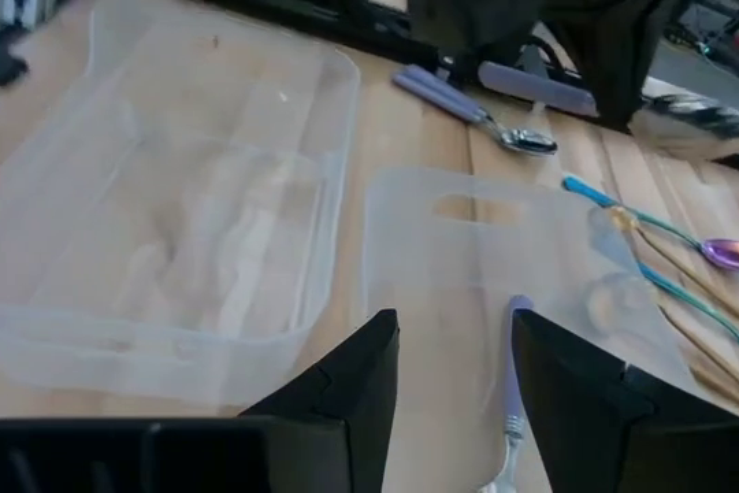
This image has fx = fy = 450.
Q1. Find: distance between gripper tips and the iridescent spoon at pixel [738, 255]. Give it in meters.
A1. It measures 0.401m.

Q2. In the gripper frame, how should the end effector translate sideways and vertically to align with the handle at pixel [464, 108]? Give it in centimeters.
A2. Shift 3.1cm right and 3.2cm up.

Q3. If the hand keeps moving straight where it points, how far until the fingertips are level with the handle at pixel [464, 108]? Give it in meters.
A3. Approx. 0.351m.

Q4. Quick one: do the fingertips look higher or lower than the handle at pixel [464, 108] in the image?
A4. In the image, the fingertips appear lower than the handle at pixel [464, 108].

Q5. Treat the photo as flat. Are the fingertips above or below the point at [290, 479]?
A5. In the photo, the fingertips are above the point at [290, 479].

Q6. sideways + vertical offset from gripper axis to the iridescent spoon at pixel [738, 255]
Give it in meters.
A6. It's 0.277m right and 0.089m down.

